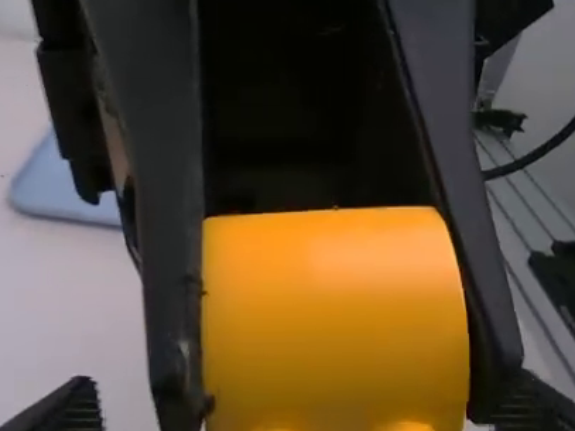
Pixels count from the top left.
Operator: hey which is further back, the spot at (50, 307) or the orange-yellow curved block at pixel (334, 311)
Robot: spot at (50, 307)
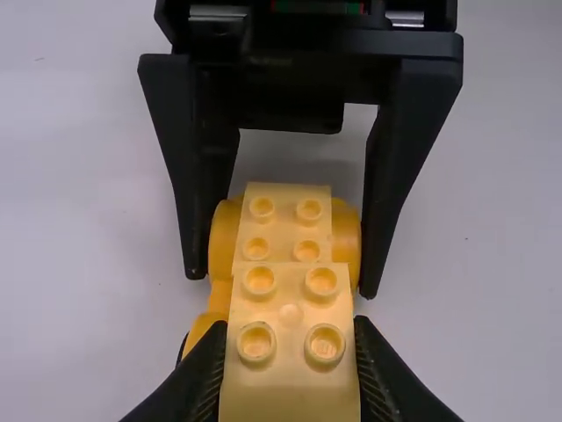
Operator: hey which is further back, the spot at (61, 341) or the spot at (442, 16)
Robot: spot at (61, 341)
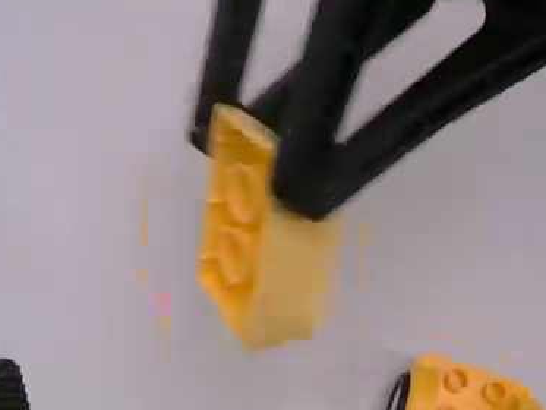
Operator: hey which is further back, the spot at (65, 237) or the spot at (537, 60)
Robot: spot at (65, 237)
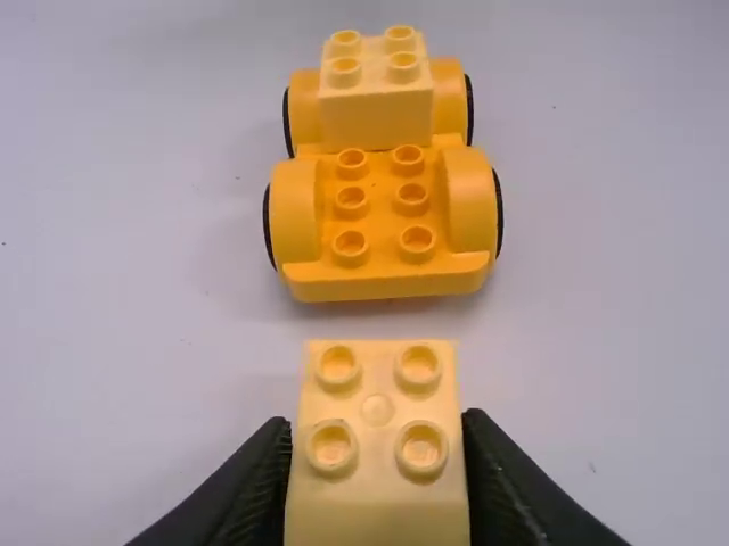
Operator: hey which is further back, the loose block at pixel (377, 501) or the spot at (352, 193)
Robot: spot at (352, 193)
